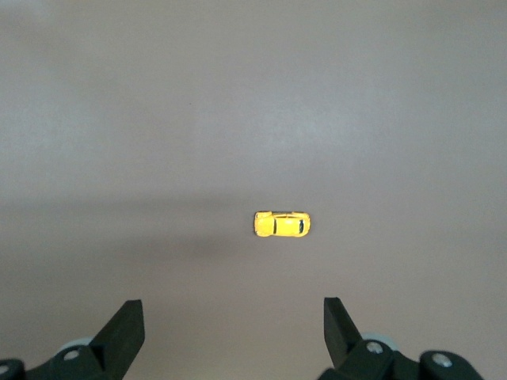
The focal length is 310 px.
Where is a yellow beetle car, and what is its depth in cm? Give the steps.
Pixel: (270, 223)
Endpoints: (254, 224), (310, 224)
Size in pixels = 310 - 254 = 56 px
Real size: about 10.5 cm
Distance = focal length * real size / size in pixels = 310 * 10.5 / 56 = 58.1 cm
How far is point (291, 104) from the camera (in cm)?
57.8
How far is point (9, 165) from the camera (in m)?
0.59
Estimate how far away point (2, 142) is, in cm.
58.1
